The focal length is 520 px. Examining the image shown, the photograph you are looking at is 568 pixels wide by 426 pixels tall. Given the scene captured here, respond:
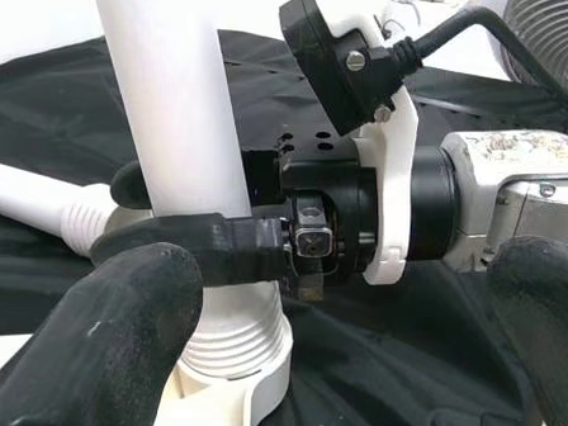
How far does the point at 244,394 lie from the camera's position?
0.19 m

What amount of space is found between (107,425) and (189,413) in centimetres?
13.4

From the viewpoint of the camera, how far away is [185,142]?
0.561 ft

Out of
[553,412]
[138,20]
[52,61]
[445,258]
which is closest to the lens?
[553,412]

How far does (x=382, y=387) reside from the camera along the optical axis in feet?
0.72

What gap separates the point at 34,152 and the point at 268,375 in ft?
0.88

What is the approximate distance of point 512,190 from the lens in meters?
0.18

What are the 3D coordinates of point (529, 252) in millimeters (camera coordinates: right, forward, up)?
(43, 88, -7)

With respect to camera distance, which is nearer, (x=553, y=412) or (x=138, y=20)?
(x=553, y=412)

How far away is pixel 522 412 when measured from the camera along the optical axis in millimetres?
211

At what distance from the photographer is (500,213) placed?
18.9cm

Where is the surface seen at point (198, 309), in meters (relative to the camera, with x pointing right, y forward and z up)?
(-0.017, 0.101, -0.019)

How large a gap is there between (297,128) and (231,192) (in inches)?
1.52

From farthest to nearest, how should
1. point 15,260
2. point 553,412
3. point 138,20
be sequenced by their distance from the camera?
point 15,260, point 138,20, point 553,412

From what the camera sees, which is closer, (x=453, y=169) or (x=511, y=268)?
(x=511, y=268)

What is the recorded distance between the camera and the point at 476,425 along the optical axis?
20.7 centimetres

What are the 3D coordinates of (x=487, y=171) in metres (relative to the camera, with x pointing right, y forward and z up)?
(0.072, 0.182, 0.015)

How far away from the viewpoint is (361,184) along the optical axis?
0.18 metres

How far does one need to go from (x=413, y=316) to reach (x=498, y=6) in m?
0.33

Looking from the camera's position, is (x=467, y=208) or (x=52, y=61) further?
(x=52, y=61)

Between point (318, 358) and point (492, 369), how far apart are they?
0.08 meters

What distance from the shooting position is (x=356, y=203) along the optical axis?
0.18m

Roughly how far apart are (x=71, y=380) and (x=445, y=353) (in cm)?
20.6
